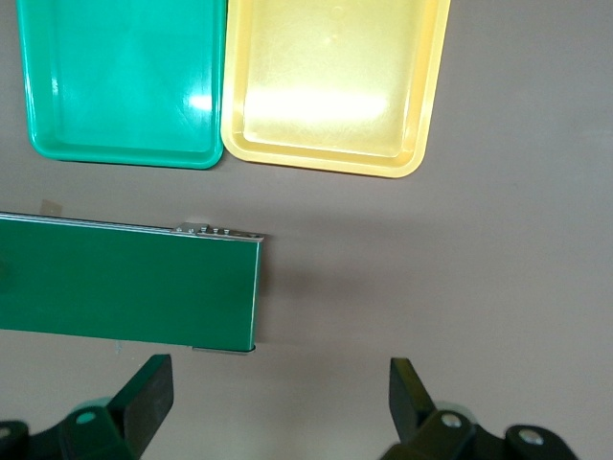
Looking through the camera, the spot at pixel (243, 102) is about 491 mm away.
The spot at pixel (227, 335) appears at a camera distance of 489 mm.
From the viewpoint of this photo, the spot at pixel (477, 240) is 529 mm away.
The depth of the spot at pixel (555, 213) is 521 mm.
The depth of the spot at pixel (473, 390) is 577 mm.
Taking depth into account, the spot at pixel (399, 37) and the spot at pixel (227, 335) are 449 mm apart.
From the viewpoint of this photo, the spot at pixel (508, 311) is 551 mm away.
